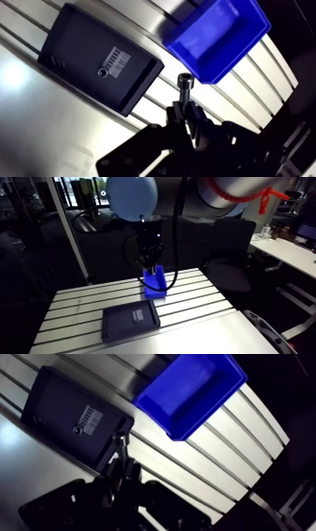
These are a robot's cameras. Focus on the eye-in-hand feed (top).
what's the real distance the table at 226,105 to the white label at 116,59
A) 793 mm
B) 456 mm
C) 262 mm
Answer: C
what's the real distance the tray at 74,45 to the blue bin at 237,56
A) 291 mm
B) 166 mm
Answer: A
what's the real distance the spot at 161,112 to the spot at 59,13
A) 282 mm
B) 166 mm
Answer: A
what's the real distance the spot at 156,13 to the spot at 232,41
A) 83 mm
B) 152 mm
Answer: B
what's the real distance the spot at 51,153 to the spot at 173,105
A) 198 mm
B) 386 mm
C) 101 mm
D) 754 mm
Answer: B
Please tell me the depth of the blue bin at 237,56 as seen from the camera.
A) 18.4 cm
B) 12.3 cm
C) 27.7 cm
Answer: C
